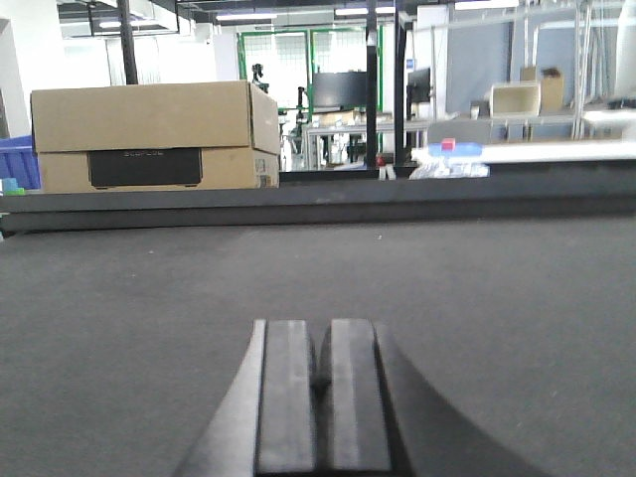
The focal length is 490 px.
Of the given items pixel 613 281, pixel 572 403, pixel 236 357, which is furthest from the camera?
pixel 613 281

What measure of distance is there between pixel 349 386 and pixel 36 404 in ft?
1.444

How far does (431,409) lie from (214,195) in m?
0.935

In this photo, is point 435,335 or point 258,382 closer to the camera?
point 258,382

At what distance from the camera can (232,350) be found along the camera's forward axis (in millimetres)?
503

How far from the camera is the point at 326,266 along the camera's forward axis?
2.394 ft

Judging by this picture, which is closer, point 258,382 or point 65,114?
point 258,382

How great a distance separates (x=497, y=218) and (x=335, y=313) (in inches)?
19.43

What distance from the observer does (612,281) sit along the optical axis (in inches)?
24.14

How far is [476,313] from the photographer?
0.550m

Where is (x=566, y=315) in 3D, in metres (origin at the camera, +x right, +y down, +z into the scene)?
(0.267, 0.100, 0.532)

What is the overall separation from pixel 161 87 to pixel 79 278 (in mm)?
430

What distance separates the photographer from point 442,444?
7.4cm

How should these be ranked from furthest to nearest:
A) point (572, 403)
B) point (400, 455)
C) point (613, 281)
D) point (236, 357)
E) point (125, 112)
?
point (125, 112) > point (613, 281) > point (236, 357) > point (572, 403) > point (400, 455)

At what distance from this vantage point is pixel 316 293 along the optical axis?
633 millimetres

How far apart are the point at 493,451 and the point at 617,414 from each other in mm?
373

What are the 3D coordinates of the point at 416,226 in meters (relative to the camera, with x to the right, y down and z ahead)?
(0.185, 0.006, 0.918)

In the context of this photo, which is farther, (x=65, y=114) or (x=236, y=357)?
(x=65, y=114)

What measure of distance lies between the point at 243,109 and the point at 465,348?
670mm

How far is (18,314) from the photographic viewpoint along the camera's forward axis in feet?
2.056

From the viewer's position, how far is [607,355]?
0.450m

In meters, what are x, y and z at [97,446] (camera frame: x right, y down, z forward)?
(-0.165, 0.168, 0.373)

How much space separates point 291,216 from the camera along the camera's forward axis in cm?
98.4
